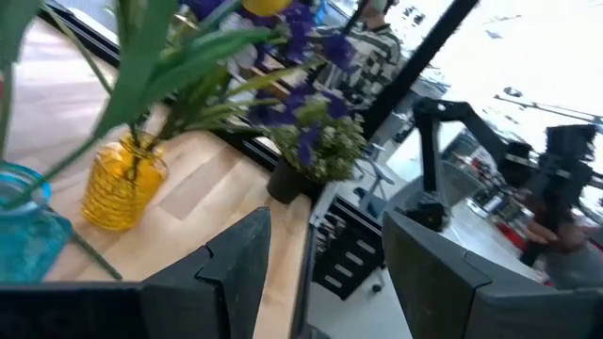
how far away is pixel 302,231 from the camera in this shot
57.6 centimeters.

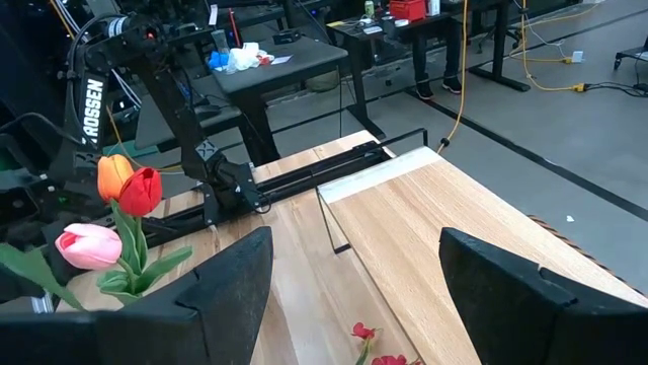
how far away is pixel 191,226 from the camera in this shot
72.4 centimeters.

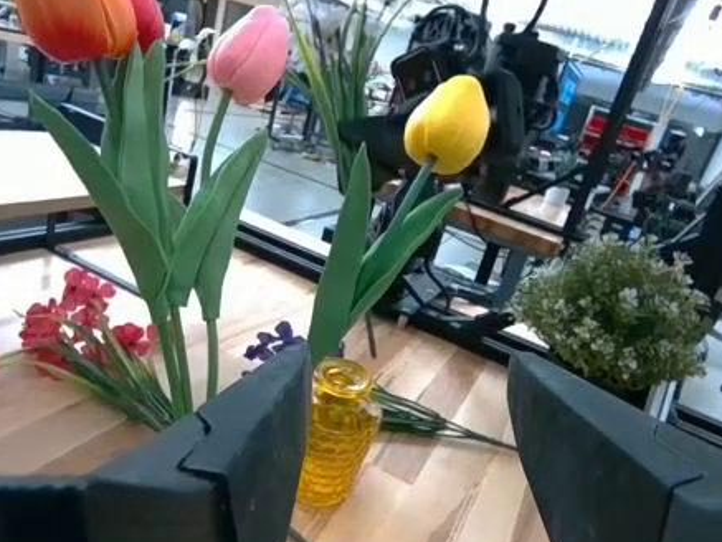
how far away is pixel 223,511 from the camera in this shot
6.6 centimeters.

